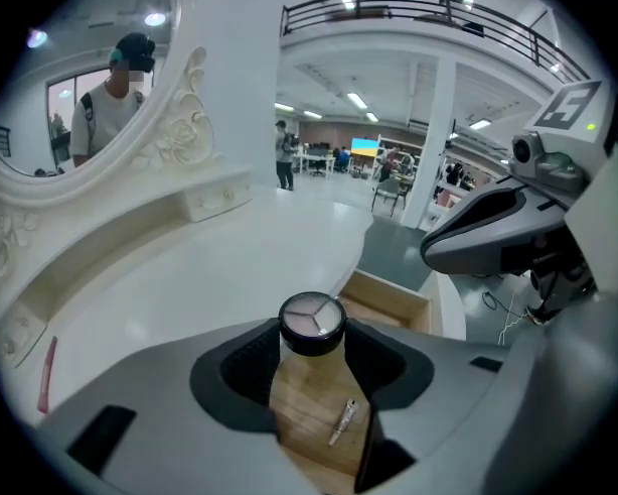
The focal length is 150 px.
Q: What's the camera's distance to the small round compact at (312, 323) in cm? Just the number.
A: 9.5
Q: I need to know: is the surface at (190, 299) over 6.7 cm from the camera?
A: Yes
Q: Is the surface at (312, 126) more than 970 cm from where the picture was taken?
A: No
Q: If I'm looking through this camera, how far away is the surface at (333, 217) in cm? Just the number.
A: 33.2
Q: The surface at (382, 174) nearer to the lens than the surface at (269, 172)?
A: No
